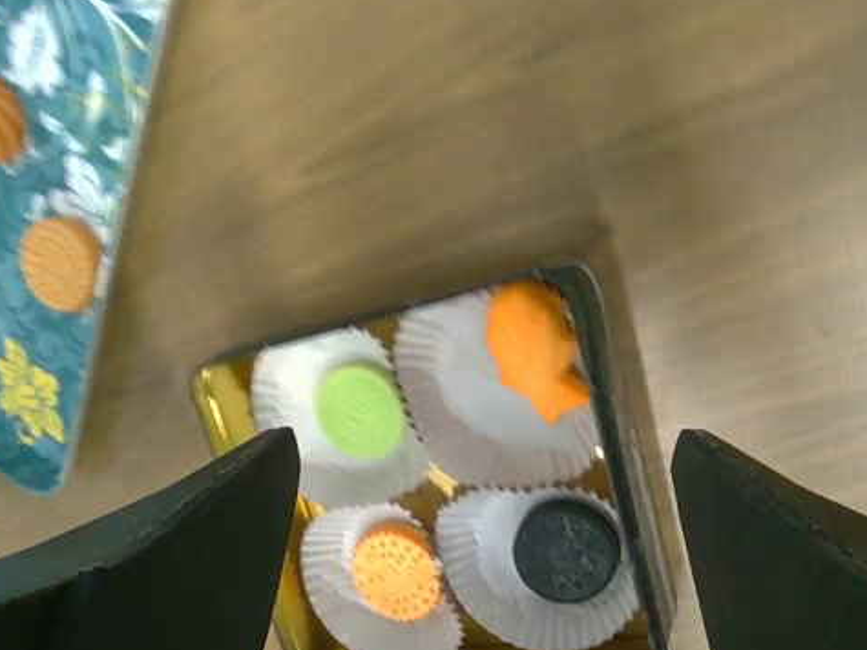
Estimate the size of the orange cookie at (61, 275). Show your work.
Real span ≈ 4.6 cm
Edges: (61, 218), (61, 311)
Span in pixels = 311 − 218 = 93 px
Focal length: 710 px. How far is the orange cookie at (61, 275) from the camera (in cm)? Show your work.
Distance from the camera = focal length × real span ÷ span in pixels = 710 × 4.6 ÷ 93 = 35.1 cm
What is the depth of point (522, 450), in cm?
28.5
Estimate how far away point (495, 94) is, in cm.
28.1
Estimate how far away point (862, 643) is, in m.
0.076
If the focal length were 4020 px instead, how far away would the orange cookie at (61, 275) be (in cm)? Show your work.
Distance from the camera = focal length × real span ÷ span in pixels = 4020 × 4.6 ÷ 93 = 198.8 cm
